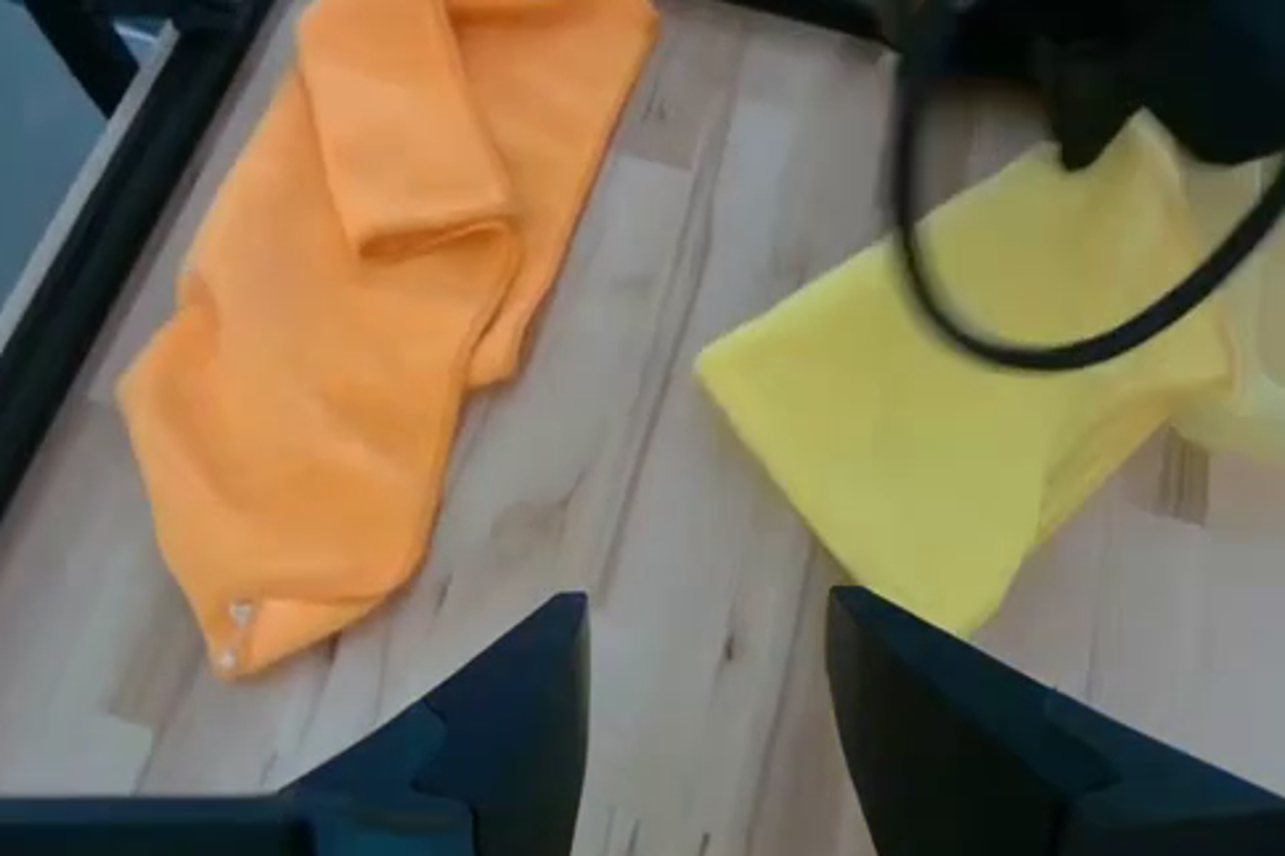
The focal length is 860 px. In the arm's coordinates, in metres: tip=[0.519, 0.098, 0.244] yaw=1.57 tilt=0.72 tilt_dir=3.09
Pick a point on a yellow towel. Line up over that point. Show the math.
Yellow towel: pixel (931, 454)
Where the gripper would land: (623, 752)
Error right in the picture ≈ 0.123 m
Error up in the picture ≈ 0.113 m
Picture right, in the arm's axes = (cos(yaw), sin(yaw)) = (cos(1.57), sin(1.57)) = (0.001, 1.000)
Picture up, in the arm's axes = (-sin(yaw), cos(yaw)) = (-1.000, 0.001)
Move = error right × picture right + error up × picture up = 0.123 × (0.001, 1.000) + 0.113 × (-1.000, 0.001) = (-0.113, 0.123) m
Goal = tip + move = (0.519, 0.098) + (-0.113, 0.123) = (0.406, 0.221) m
Distance to move = √((-0.113)² + 0.123²) = 0.167 m
Lined up before the move (within 0.02 m)? 0.167 ≥ 0.02, so no
